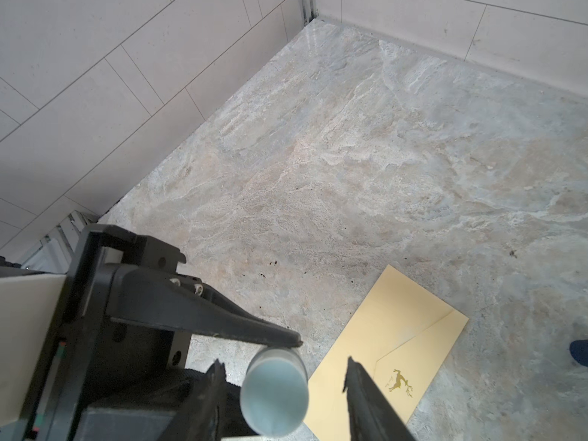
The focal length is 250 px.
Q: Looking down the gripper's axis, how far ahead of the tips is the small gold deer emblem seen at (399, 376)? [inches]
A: 5.4 in
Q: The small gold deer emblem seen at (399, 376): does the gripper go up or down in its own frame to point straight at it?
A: down
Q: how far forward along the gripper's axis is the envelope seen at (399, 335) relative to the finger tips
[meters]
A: 0.170 m
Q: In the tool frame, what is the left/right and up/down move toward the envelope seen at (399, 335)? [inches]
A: right: 5.9 in, then down: 6.6 in
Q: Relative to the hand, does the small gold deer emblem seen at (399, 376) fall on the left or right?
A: right
